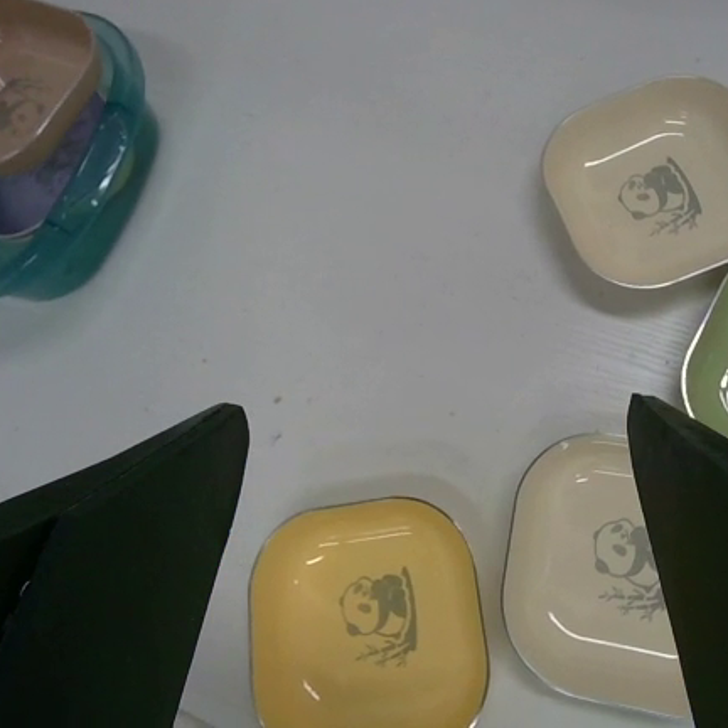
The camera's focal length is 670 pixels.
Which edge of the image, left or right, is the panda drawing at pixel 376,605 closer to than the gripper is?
Left.

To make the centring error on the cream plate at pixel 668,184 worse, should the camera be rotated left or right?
Left.

